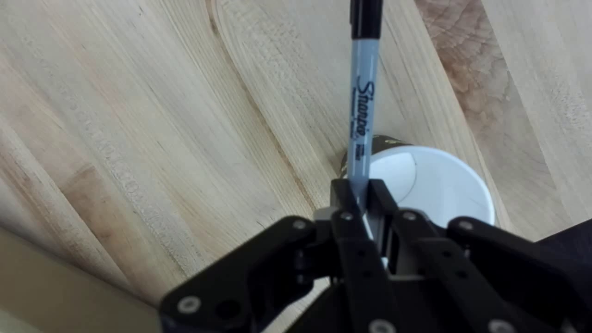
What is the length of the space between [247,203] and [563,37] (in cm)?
27.8

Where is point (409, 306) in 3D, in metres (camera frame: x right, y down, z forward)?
(0.028, 0.035, 0.086)

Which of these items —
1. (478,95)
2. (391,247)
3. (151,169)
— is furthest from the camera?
(151,169)

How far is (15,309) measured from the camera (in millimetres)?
258

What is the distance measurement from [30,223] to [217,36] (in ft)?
0.814

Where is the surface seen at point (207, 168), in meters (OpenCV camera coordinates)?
(-0.079, 0.001, 0.294)

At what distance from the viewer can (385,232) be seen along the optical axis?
5.53 inches

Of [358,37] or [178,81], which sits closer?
[358,37]

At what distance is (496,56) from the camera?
0.848ft

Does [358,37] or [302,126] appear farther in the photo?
[302,126]

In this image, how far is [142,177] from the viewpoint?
0.981 ft

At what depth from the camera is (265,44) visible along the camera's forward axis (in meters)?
0.265

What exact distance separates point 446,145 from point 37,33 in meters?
0.341

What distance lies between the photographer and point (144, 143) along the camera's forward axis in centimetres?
29.1

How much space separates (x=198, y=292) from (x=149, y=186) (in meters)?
0.239

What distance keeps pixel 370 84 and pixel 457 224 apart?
0.215 feet

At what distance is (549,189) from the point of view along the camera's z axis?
28.3 centimetres

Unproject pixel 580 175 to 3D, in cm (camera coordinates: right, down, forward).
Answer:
(23.1, 0.7, 27.9)

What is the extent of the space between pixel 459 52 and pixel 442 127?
0.190ft

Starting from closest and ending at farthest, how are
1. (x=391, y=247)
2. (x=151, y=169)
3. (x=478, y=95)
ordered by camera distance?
(x=391, y=247)
(x=478, y=95)
(x=151, y=169)

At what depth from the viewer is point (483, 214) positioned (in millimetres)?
178

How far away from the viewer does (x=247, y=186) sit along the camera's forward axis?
29.6cm

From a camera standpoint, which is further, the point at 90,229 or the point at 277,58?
the point at 90,229
